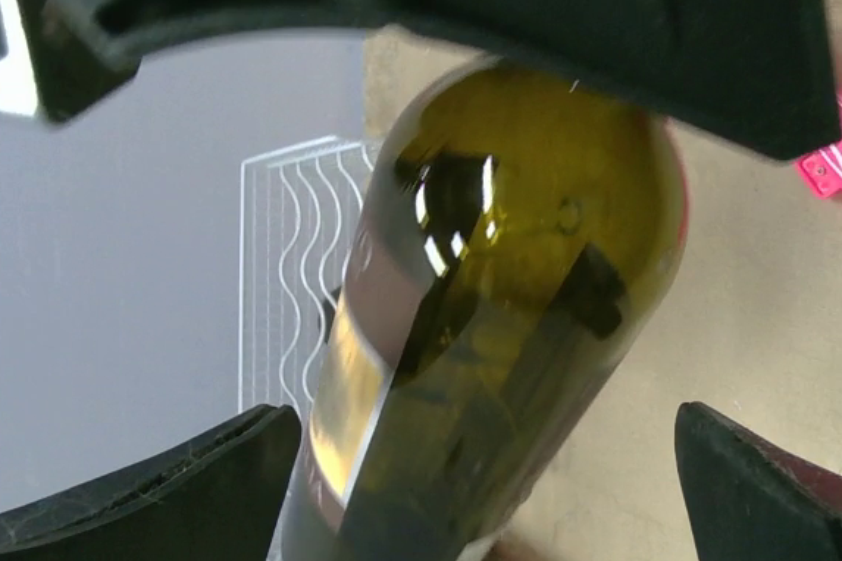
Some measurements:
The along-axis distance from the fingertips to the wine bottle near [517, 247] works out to 1.2 centimeters.
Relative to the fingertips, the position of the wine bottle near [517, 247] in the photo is higher.
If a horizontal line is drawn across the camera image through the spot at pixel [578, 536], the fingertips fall above it.
